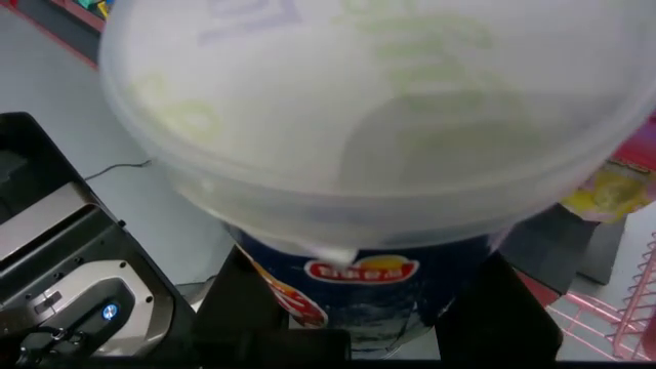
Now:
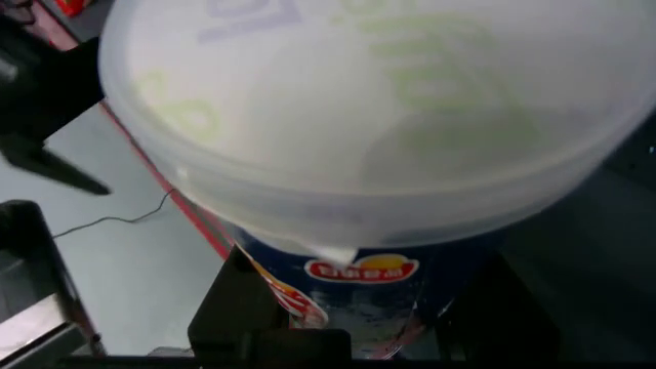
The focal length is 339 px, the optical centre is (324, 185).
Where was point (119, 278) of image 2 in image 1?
[140, 218]
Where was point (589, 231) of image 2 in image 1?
out of view
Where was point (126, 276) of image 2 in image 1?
[147, 215]
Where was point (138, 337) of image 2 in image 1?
[173, 265]
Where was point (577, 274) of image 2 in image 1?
out of view
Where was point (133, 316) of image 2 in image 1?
[163, 248]
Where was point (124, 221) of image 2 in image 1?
[132, 166]
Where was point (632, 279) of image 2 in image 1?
out of view
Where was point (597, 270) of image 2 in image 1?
out of view
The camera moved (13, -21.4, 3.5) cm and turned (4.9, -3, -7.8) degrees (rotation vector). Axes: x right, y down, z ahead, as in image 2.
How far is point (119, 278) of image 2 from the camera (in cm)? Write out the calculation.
Same point in image 1: (140, 218)
Lens distortion: small
With the camera's turn undone = (140, 218) rotated by (-4.9, 3, 7.8) degrees = (156, 222)
Disparity in y = 222 − 278 = -56 px
Pixels from centre = 222 − 185 = 37 px
Depth = (focal length × move down − pixels from centre × move ahead) ÷ disparity = (339 × (-21.4) − 37 × 3.5) ÷ (-56) = (-7254.6 − 129.5) ÷ (-56) = -7384.1 ÷ (-56) = 131.9 cm
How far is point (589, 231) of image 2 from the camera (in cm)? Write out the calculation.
Same point in image 1: out of view, so can't triangulate
Estimated depth ≈ 31.7 cm
